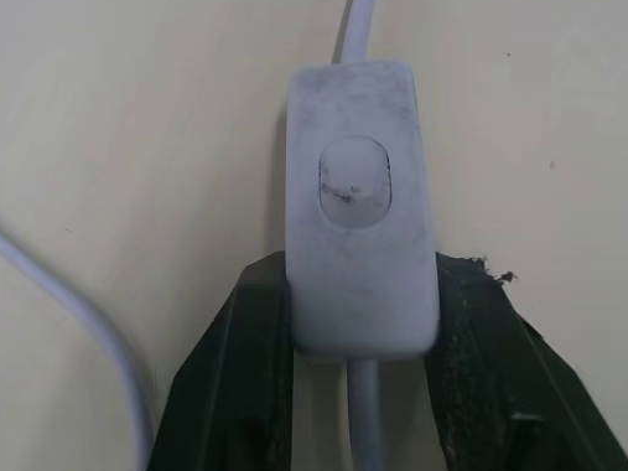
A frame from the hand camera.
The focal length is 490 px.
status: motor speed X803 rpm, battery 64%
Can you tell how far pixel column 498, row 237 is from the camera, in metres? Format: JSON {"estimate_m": 0.101}
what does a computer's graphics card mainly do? it mainly handles rendering the images and video shown on the screen.
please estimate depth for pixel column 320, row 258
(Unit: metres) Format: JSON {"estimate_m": 0.079}
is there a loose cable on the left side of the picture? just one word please yes
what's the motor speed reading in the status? X803 rpm
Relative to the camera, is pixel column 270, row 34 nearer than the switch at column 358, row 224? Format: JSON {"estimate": false}
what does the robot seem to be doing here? it seems to be gripping or lining up with an inline cord switch, maybe to pick it up or press it.
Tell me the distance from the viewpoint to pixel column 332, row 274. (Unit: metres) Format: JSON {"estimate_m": 0.077}
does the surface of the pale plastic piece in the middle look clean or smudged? a bit smudged
